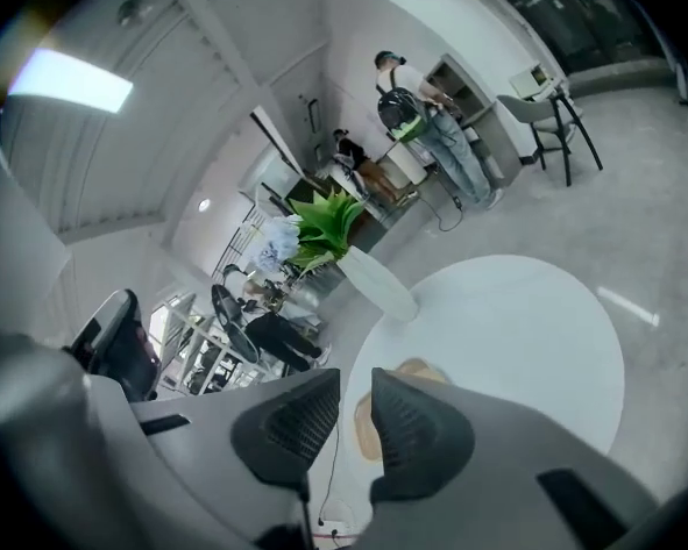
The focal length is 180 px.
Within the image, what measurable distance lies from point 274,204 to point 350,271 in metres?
5.86

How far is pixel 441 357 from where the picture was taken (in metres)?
0.27

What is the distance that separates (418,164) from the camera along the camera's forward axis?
8.188 ft

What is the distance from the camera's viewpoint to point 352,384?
387mm

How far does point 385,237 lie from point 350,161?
166.3cm

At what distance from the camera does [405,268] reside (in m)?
1.93

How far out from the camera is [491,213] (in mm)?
1290

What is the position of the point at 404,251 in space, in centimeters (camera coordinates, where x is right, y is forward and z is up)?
(78.1, 219.1, 30.7)

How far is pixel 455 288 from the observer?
1.090 feet

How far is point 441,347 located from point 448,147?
180.3 cm

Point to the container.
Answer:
(419,370)

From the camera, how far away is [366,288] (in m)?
0.34

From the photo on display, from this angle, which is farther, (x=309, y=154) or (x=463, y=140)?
(x=309, y=154)

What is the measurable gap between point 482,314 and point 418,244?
1.94 meters

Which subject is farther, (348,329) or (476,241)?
(348,329)

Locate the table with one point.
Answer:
(526, 343)

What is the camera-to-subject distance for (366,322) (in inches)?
75.93

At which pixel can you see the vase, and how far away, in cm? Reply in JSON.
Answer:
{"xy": [375, 284], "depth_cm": 33.6}

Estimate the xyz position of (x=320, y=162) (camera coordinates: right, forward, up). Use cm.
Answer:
(-91.8, 604.7, 426.0)

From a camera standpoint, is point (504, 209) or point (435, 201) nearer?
point (504, 209)
